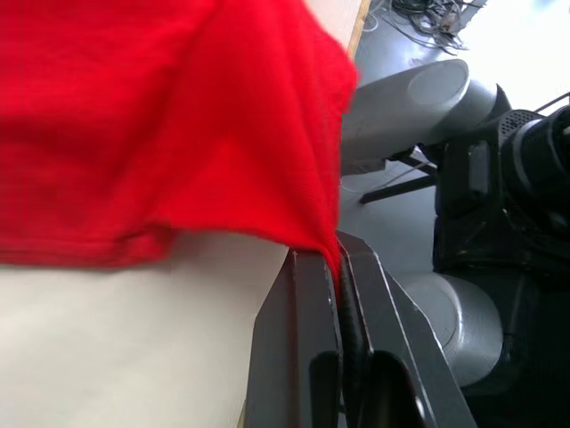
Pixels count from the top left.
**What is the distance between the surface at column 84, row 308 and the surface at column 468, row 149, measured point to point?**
Best guess: 0.324 metres.

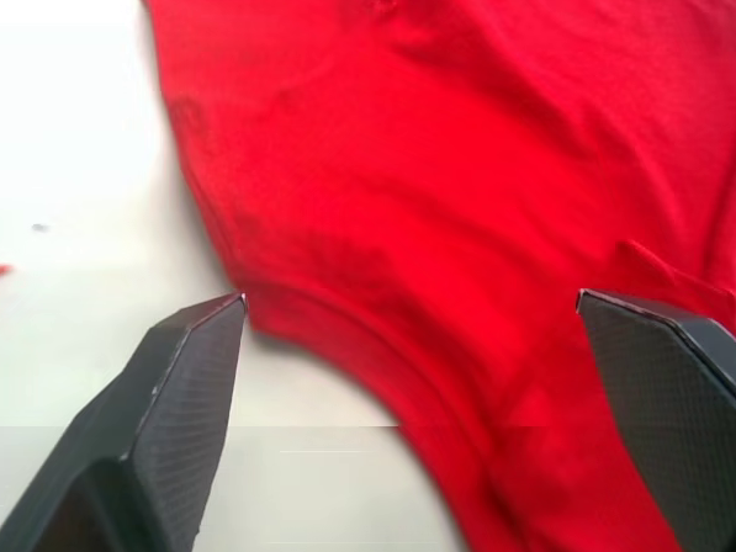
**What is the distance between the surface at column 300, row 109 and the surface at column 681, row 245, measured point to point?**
Best guess: 0.164 metres.

